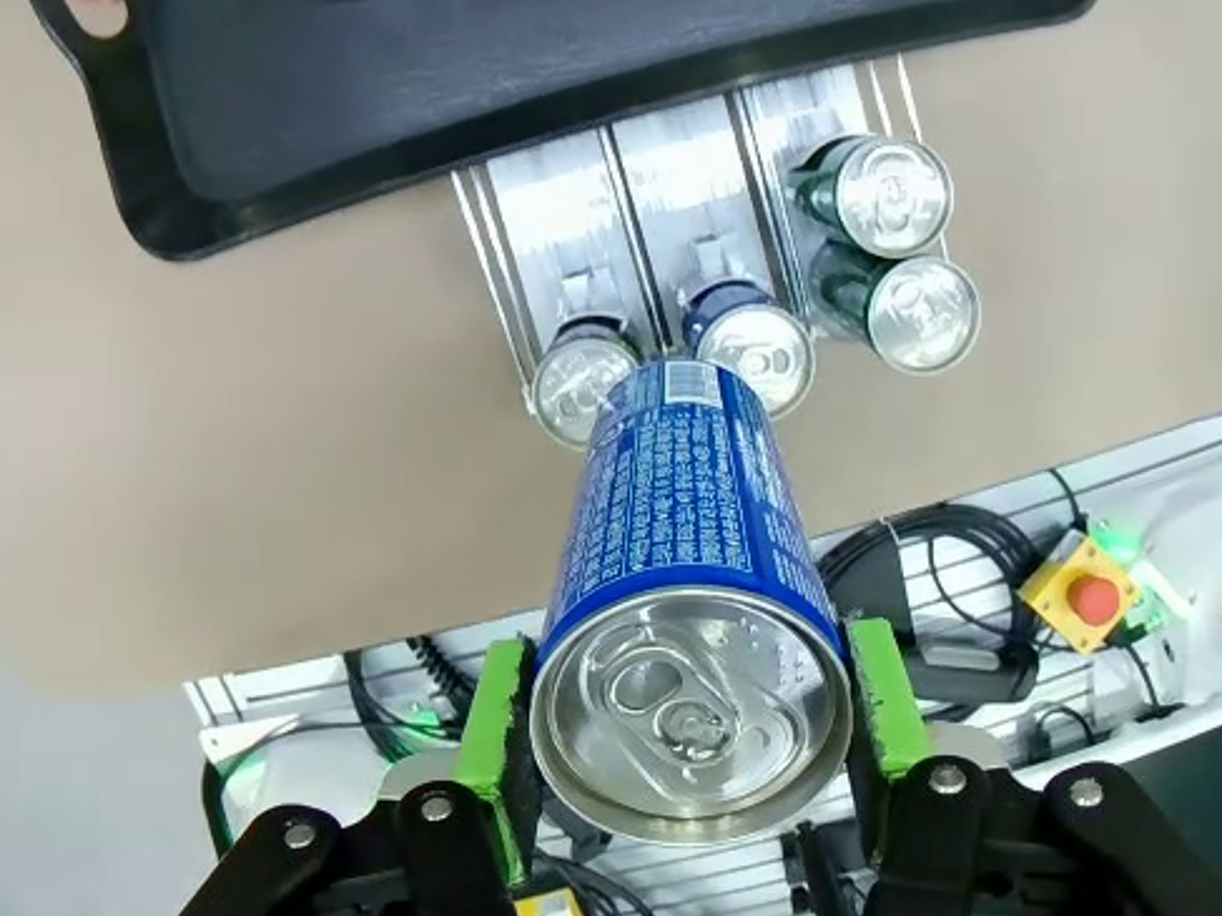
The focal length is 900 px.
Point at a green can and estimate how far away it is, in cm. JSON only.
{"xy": [909, 307], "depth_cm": 38.0}
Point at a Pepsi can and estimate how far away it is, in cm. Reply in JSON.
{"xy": [691, 691], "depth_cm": 14.3}
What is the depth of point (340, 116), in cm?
47.4
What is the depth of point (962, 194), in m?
0.499
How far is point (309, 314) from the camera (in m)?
0.519
